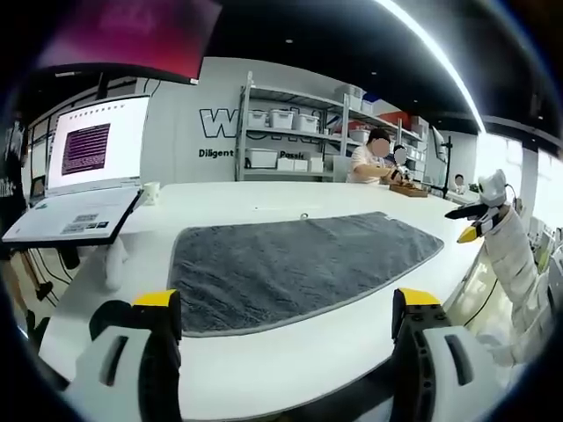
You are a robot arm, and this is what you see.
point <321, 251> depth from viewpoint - 39.8 cm.
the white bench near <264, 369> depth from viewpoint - 14.3 cm.
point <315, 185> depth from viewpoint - 125.5 cm.
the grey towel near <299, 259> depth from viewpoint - 36.0 cm.
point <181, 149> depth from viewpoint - 231.6 cm.
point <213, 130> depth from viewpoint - 244.6 cm.
